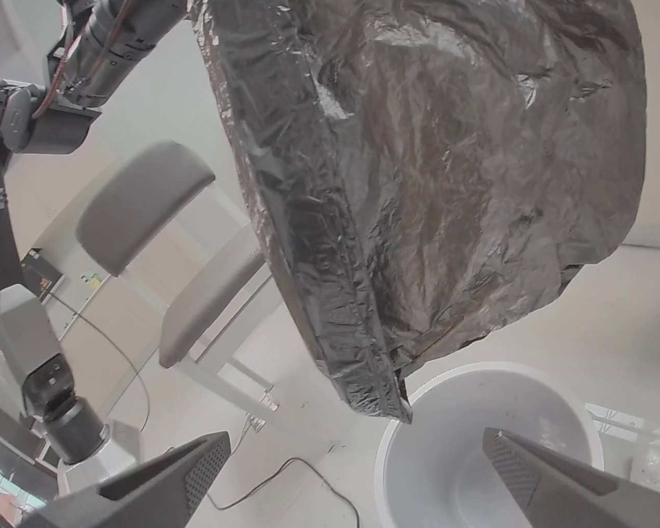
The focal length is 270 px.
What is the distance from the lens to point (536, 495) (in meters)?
0.042

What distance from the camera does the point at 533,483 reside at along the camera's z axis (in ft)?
0.148

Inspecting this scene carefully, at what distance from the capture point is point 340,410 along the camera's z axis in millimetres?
625

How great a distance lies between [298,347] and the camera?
972mm
